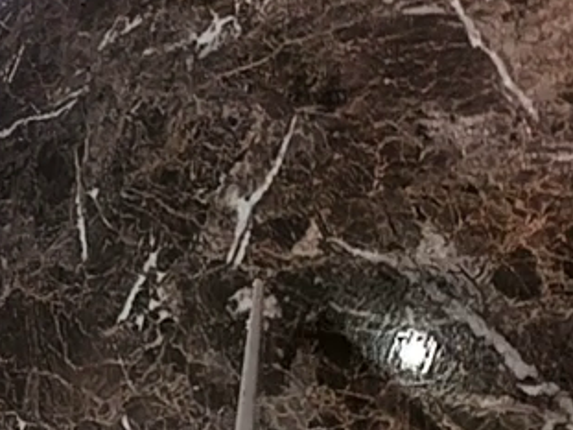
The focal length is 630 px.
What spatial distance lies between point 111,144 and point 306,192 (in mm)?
154

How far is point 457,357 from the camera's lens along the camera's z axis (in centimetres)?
19.1

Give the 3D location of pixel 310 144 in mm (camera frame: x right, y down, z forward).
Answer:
(10, -29, 263)

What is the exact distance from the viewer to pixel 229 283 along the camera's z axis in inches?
10.32

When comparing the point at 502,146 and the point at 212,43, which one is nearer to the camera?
the point at 502,146

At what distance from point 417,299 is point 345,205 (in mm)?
50

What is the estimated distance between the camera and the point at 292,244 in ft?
0.82

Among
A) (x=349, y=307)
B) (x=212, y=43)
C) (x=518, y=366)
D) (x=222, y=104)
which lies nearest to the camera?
(x=518, y=366)

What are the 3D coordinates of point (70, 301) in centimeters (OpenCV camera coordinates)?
(-11.8, 4.6, 32.9)

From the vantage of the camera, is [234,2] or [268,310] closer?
[268,310]

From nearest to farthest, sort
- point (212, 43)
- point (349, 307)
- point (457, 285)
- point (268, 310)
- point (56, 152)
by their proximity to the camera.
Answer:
1. point (457, 285)
2. point (349, 307)
3. point (268, 310)
4. point (212, 43)
5. point (56, 152)

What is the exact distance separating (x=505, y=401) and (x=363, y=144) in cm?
11.3

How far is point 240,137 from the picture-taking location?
29.2cm

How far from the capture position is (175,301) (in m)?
0.28

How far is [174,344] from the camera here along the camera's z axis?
268 millimetres

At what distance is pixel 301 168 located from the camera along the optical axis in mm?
262

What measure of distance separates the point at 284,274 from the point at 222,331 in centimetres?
3.6

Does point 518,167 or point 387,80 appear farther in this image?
point 387,80

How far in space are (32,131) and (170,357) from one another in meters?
0.25

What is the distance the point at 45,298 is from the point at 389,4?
0.804 ft

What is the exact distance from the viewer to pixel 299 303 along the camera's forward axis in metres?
0.24

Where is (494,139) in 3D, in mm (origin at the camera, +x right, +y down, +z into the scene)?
(72, -27, 212)

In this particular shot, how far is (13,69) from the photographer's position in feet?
1.68
